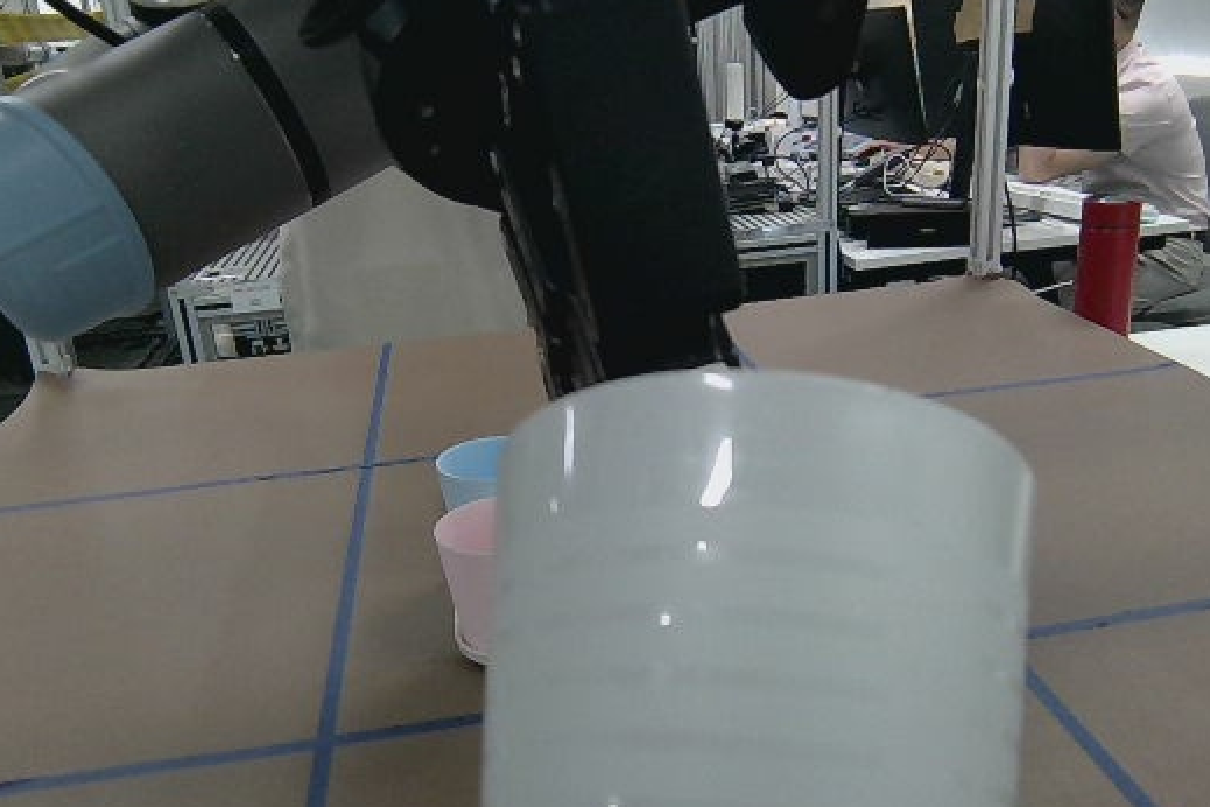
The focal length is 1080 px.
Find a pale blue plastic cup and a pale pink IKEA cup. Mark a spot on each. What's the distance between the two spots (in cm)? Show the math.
Pale blue plastic cup: at (469, 465), depth ≈ 77.3 cm
Pale pink IKEA cup: at (469, 528), depth ≈ 68.0 cm
Difference in the image plane ≈ 3.9 cm
Depth difference = 77.3 − 68.0 = 9.3 cm
Distance = √(difference in the image plane² + depth difference²) = √(3.9² + 9.3²) = 10.1 cm
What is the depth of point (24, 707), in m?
0.66
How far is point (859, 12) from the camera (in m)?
0.30
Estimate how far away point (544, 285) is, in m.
0.27
